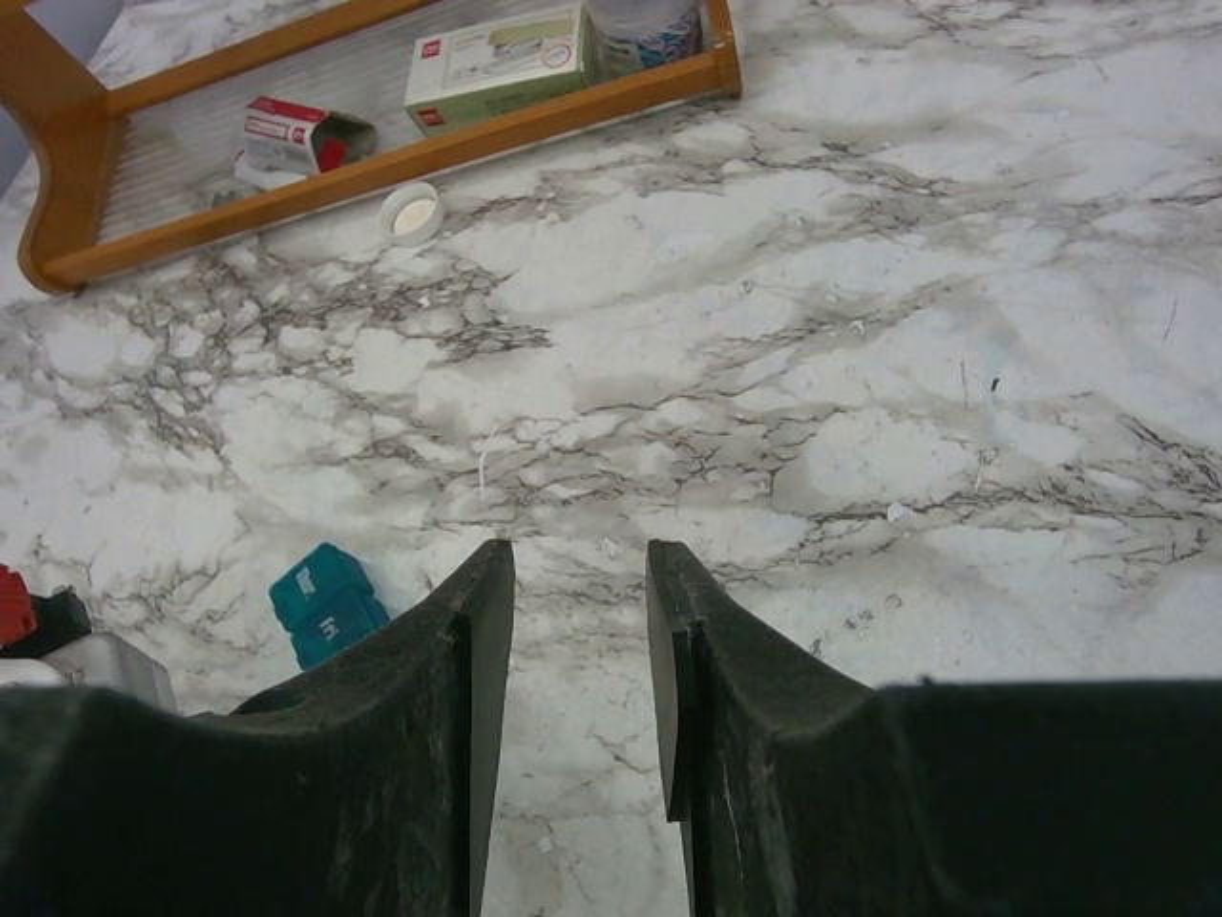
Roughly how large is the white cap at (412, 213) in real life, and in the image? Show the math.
Actual size ≈ 3.9 cm
Opposite edges: (383, 229), (439, 200)
Size in the image = √((439 - 383)² + (229 - 200)²) = 63 px
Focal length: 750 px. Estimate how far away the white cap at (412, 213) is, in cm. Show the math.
Distance = focal length · actual size / size in the image = 750 · 3.9 / 63 = 46.4 cm
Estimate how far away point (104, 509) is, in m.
0.44
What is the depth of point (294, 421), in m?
0.42
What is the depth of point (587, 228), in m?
0.42
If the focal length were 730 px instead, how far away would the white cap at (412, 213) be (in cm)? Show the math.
Distance = focal length · actual size / size in the image = 730 · 3.9 / 63 = 45.2 cm
